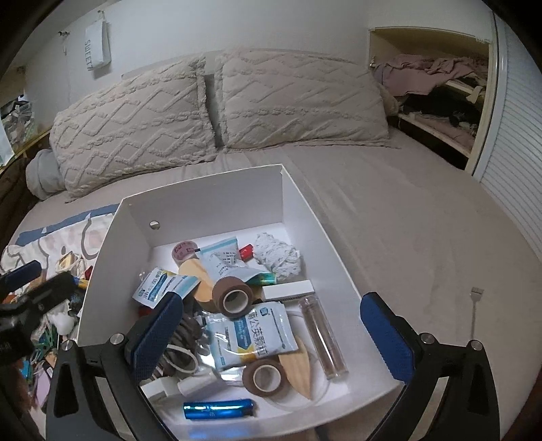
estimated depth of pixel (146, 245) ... 0.326 m
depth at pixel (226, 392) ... 0.179 m
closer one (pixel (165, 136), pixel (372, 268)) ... pixel (372, 268)
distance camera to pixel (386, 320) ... 0.077 m
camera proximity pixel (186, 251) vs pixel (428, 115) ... pixel (186, 251)
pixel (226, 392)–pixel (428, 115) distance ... 1.224 m
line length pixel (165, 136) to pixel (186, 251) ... 0.484 m
